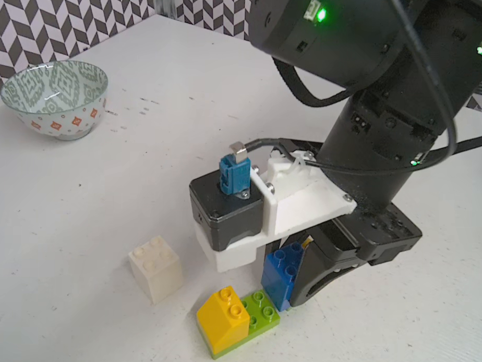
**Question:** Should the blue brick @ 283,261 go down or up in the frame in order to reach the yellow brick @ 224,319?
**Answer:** Down.

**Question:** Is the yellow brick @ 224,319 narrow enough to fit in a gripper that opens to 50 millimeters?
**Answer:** Yes.

